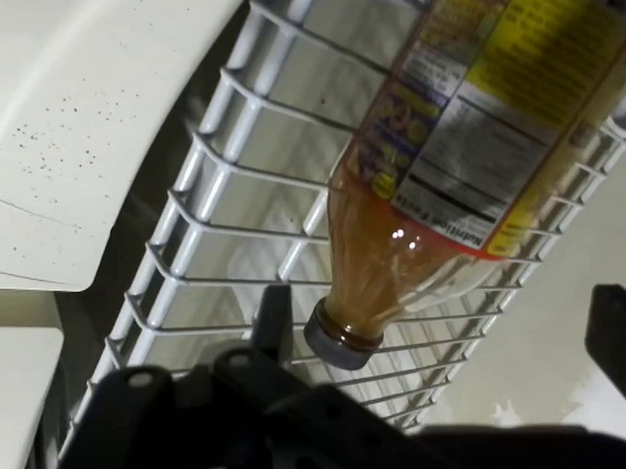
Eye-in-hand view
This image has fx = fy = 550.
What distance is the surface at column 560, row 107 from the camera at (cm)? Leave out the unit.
15.7
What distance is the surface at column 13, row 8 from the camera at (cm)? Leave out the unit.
36.2
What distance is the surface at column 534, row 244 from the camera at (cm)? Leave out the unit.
40.1
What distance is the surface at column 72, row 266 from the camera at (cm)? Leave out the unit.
47.1
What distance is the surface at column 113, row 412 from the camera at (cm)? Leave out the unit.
9.8
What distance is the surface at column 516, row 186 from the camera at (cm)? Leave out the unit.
17.0
